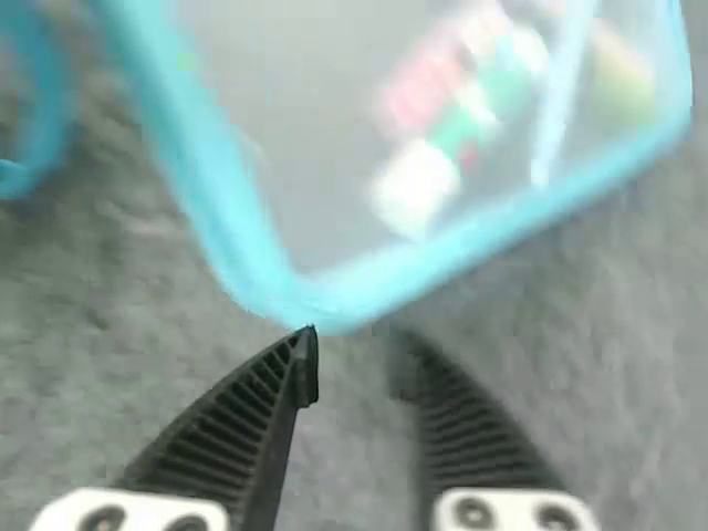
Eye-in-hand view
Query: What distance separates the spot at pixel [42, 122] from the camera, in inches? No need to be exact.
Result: Approx. 7 inches.
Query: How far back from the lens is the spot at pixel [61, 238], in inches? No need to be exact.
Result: Approx. 7 inches.
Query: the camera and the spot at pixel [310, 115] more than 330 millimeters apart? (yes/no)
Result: No.
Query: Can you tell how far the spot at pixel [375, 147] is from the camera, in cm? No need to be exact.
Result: Approx. 18 centimeters.
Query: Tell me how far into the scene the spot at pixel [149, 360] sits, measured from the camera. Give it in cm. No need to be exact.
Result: Approx. 18 centimeters.
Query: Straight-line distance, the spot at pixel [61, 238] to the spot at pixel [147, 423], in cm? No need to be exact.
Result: Approx. 7 centimeters.
